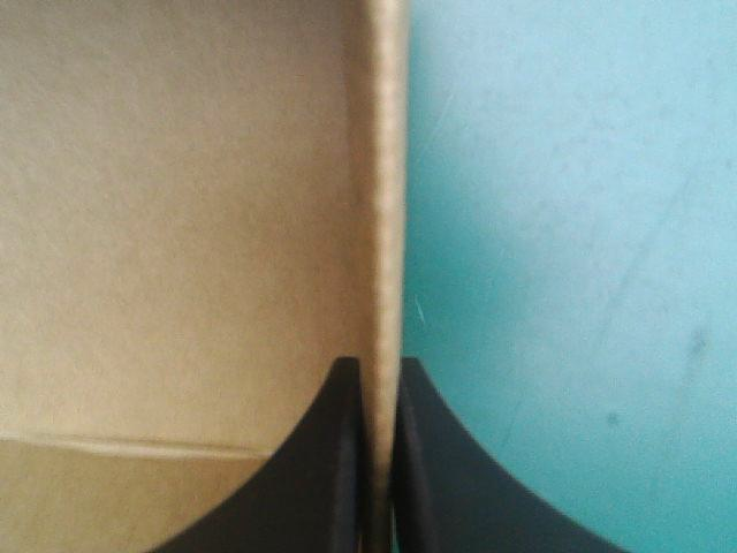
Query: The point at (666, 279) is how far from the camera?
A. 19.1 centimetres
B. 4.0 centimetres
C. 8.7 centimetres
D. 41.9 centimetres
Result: A
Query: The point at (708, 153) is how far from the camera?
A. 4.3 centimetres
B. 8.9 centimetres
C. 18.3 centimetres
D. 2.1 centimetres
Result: C
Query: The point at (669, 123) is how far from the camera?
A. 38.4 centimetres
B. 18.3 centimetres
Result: B
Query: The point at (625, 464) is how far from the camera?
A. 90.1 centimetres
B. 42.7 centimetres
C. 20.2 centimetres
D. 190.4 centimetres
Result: C
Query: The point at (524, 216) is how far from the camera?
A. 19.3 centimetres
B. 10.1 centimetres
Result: A
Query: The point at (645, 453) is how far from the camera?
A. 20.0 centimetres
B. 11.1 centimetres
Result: A
